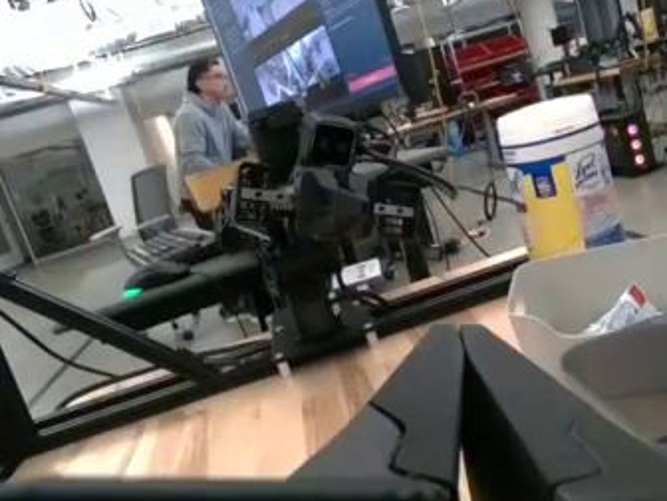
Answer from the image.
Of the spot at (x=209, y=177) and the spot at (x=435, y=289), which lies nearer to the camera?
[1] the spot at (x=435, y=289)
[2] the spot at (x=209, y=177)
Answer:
1
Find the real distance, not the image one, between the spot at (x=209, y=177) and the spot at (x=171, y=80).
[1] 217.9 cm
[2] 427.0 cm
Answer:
2
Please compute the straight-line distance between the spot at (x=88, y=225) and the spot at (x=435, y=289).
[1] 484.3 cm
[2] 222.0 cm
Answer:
1
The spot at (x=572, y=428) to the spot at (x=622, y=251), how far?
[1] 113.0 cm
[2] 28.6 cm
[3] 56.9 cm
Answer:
3
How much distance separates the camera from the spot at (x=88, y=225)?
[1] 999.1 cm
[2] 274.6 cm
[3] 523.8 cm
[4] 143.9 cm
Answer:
3
